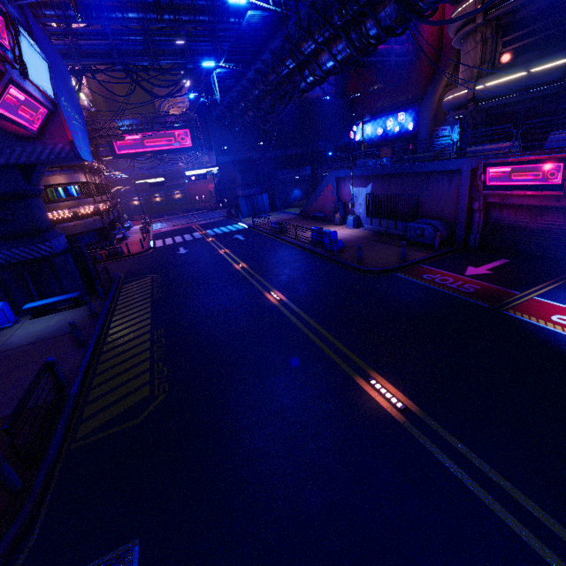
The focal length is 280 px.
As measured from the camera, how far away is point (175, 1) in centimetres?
2053

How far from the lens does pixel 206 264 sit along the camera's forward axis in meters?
20.5

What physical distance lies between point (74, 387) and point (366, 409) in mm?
8825

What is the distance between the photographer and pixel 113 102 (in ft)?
201

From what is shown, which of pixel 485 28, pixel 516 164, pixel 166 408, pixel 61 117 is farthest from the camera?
pixel 485 28

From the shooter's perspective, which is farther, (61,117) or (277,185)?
(277,185)

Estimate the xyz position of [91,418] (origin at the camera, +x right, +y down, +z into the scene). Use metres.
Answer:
(-5.30, 3.76, 7.83)

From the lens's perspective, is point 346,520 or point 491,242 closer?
point 346,520

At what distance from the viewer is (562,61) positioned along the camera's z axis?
14.3 meters

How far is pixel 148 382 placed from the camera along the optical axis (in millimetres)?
8961

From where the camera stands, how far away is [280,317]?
1168 centimetres

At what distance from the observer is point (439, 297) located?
37.6 ft

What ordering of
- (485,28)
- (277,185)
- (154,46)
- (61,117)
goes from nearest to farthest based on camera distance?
1. (61,117)
2. (485,28)
3. (154,46)
4. (277,185)

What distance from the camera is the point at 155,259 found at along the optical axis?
24.2 m

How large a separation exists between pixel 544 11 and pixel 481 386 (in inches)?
833

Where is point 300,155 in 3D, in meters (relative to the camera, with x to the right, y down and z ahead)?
(2.53, -18.74, 41.50)

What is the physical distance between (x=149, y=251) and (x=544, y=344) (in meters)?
28.6

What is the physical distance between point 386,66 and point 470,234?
25011mm

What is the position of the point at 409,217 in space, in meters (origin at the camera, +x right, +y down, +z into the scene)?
(8.71, -4.46, 19.42)

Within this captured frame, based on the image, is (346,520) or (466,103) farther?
(466,103)

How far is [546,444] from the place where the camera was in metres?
5.52

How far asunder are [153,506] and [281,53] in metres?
22.7

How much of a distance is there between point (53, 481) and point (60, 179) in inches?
1167
